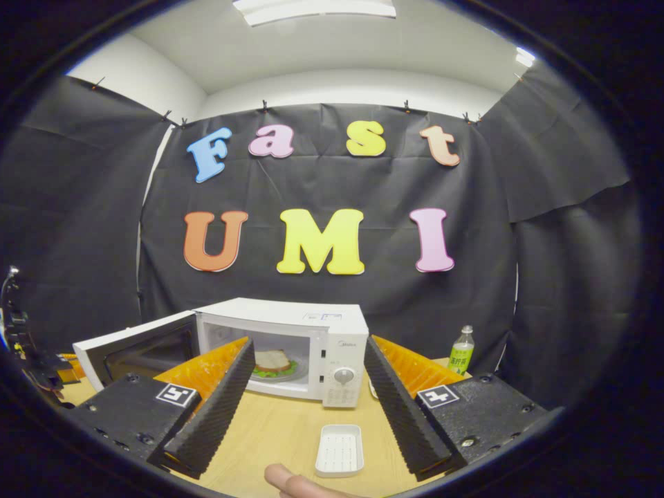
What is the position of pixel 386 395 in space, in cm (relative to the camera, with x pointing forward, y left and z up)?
(9.2, -3.2, -8.8)

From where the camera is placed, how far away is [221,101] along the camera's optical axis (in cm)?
146.2

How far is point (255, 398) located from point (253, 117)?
1.409 metres

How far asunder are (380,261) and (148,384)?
2.835 feet

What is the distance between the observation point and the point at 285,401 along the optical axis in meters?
0.412

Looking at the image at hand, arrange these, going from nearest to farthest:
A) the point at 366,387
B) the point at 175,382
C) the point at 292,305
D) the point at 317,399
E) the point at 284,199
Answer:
the point at 175,382
the point at 317,399
the point at 366,387
the point at 292,305
the point at 284,199

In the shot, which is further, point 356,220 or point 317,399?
point 356,220

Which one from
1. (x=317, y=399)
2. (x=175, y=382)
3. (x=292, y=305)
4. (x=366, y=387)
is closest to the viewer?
(x=175, y=382)

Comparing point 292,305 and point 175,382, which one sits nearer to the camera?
point 175,382

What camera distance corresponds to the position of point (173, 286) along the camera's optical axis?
2.750 feet

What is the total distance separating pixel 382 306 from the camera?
0.835 m

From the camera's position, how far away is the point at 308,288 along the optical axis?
2.850 ft

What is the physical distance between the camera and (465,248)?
2.742 feet

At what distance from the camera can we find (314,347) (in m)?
0.428

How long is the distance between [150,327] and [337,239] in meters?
0.746

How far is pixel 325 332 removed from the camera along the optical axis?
1.409 feet

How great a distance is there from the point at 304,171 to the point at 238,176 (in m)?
0.320

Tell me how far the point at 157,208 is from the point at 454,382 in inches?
52.24

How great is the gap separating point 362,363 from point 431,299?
551mm

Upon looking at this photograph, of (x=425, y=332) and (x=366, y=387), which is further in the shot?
(x=425, y=332)

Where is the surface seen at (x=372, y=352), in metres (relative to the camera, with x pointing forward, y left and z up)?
(0.131, -0.029, -0.077)

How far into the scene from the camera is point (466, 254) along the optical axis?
83.1cm

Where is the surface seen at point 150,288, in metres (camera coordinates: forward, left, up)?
(0.809, 0.892, -0.223)
